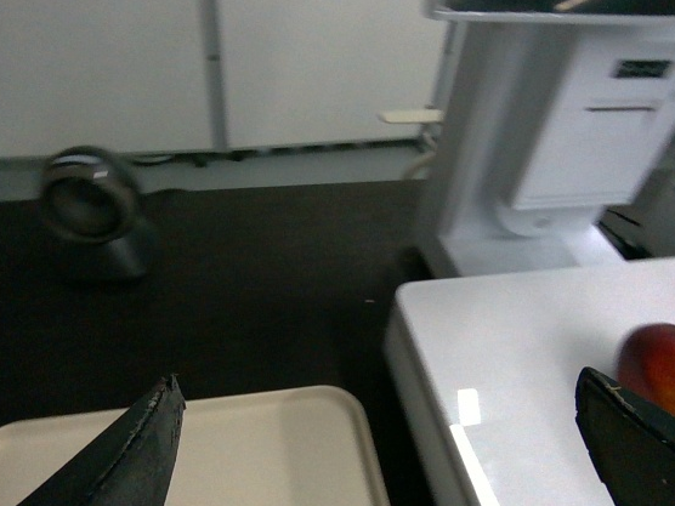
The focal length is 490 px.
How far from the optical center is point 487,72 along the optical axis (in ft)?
1.311

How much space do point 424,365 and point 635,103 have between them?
25.8 cm

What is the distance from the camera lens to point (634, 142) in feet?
1.322

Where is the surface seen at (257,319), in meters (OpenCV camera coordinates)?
(-0.078, 0.066, 0.479)

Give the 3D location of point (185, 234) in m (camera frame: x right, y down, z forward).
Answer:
(-0.177, -0.021, 0.567)

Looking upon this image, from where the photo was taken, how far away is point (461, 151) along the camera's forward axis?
0.446 meters

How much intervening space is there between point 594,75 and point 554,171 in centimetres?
7.9

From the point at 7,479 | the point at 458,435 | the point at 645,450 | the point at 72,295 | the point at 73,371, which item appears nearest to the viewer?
the point at 645,450

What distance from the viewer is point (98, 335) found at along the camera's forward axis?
0.449 m

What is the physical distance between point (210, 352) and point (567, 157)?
0.350 meters

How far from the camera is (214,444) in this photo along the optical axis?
37.5 centimetres

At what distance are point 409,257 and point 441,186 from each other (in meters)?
0.104

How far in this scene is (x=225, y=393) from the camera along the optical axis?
1.348 feet

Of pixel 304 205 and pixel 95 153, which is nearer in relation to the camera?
pixel 95 153

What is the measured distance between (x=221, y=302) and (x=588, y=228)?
0.393 meters

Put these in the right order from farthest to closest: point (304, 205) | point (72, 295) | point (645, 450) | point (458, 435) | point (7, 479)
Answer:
point (304, 205) → point (72, 295) → point (7, 479) → point (458, 435) → point (645, 450)

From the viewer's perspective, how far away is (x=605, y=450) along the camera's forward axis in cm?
8.8

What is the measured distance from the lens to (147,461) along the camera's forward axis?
3.18 inches

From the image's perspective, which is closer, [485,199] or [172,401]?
[172,401]

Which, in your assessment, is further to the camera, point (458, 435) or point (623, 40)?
point (623, 40)

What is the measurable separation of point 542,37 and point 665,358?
0.238 meters

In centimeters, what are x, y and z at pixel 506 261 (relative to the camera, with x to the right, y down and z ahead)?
(16.7, 0.9, 48.3)

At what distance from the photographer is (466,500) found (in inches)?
10.78
